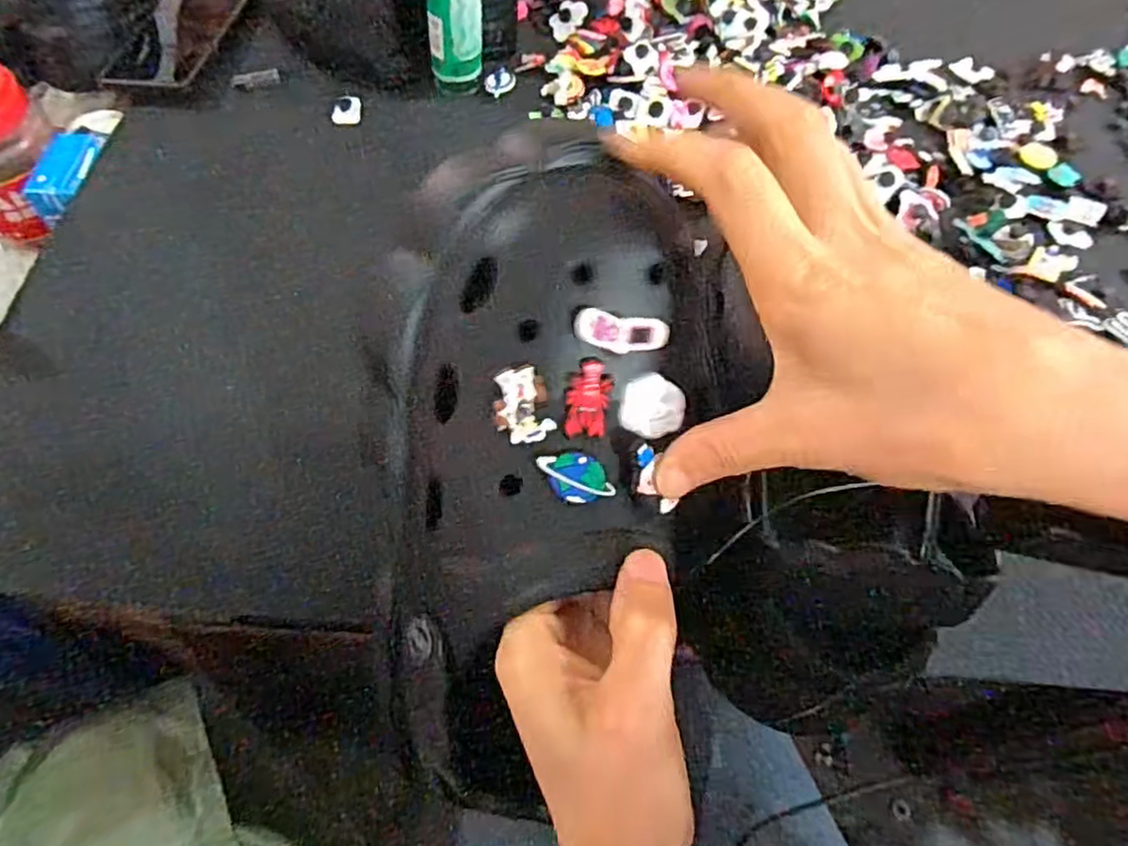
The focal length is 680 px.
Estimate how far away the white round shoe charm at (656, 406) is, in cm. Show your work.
Opposite edges: (618, 406), (686, 406)
Actual size: about 2.4 cm
Apparent size = 686 - 618 = 68 px
Distance from the camera = focal length * actual size / apparent size = 680 * 2.4 / 68 = 24.0 cm
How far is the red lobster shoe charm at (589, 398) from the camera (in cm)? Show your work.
Opposite edges: (593, 358), (580, 436)
Actual size: about 2.8 cm
Apparent size = sqrt((593 - 580)^2 + (436 - 358)^2) = 79 px
Distance from the camera = focal length * actual size / apparent size = 680 * 2.8 / 79 = 24.1 cm
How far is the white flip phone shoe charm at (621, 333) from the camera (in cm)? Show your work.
Opposite edges: (573, 325), (668, 341)
Actual size: about 3.3 cm
Apparent size = sqrt((668 - 573)^2 + (341 - 325)^2) = 96 px
Distance from the camera = focal length * actual size / apparent size = 680 * 3.3 / 96 = 23.4 cm
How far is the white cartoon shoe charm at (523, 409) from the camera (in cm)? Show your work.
Opposite edges: (526, 364), (526, 444)
Actual size: about 2.8 cm
Apparent size = 444 - 364 = 80 px
Distance from the camera = focal length * actual size / apparent size = 680 * 2.8 / 80 = 23.8 cm
